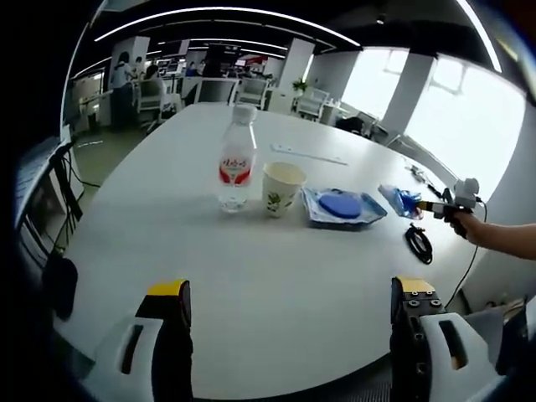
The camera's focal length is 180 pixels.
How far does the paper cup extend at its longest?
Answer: Approximately 0.088 metres.
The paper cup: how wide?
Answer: Approximately 0.059 metres.
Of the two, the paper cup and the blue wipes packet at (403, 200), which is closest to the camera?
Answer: The paper cup.
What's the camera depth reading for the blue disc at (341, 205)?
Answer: Approximately 0.382 metres.
